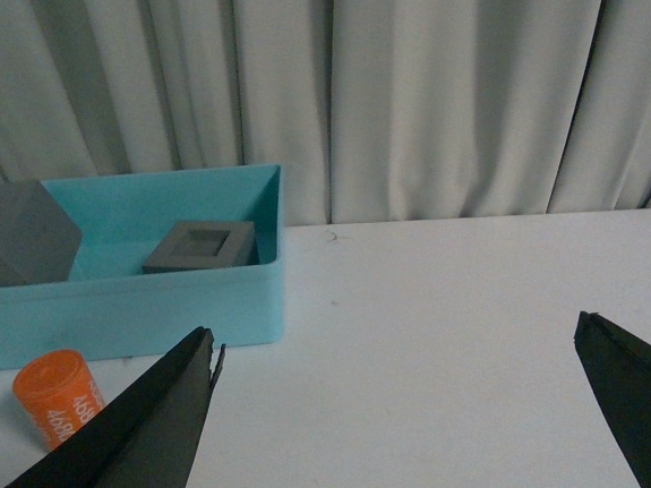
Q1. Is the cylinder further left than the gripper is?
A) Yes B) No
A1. A) Yes

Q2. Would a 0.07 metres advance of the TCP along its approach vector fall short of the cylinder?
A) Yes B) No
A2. A) Yes

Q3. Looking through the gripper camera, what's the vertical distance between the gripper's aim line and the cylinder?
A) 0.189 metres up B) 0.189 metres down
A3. B) 0.189 metres down

